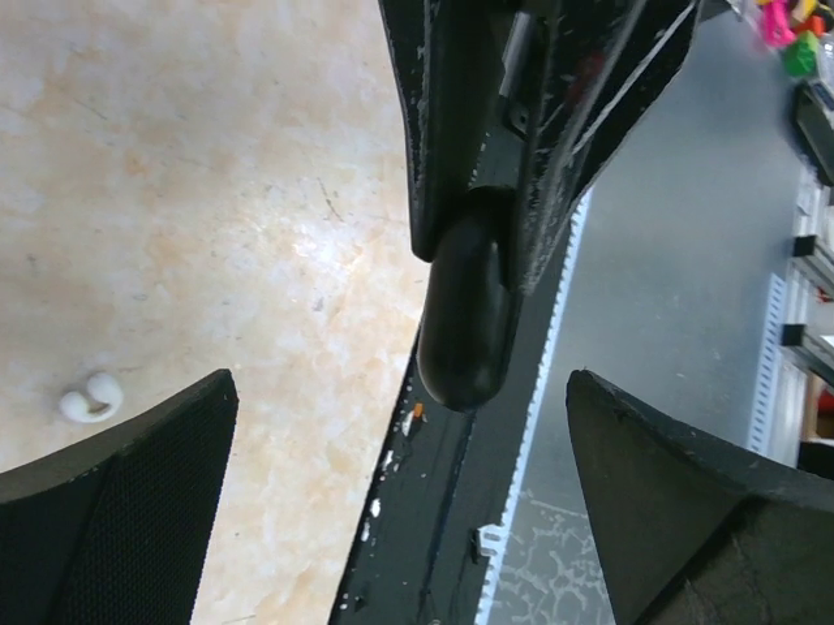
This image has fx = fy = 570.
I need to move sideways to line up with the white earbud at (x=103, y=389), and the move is 15.1 centimetres to the left.
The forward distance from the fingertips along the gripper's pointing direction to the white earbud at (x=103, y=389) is 7.1 centimetres.
